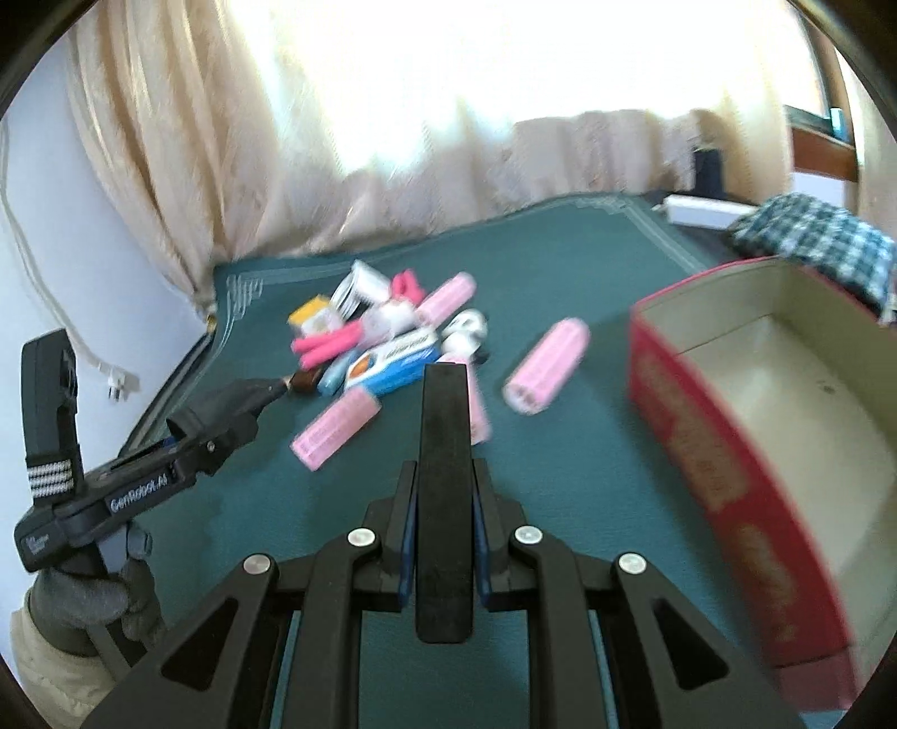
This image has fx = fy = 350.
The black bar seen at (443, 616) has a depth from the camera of 8 centimetres.
